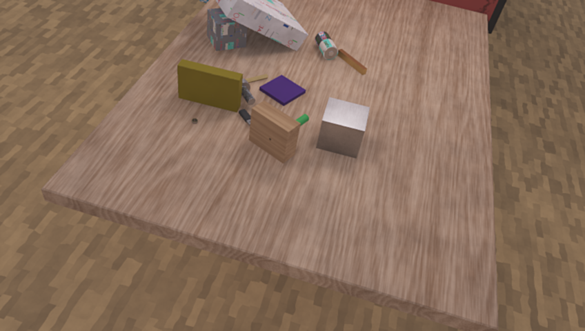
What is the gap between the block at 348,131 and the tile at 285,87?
0.082 meters.
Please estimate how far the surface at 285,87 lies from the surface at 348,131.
0.201 meters.
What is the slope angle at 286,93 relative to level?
0 deg.
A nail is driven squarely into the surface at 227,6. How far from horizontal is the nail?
31 deg.
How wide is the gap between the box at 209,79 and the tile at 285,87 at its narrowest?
0.062 meters.
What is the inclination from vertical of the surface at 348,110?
90 deg.
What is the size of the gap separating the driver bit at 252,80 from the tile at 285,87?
0.014 meters.
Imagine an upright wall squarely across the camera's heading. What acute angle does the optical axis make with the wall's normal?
45 deg.
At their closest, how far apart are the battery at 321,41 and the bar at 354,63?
0.008 meters.
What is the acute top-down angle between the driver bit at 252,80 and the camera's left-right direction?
32 deg.
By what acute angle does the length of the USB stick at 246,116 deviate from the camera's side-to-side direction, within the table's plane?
58 deg.
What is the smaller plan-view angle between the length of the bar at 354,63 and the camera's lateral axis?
53 deg.
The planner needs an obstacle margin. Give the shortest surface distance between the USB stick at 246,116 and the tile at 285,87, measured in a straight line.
0.068 meters.
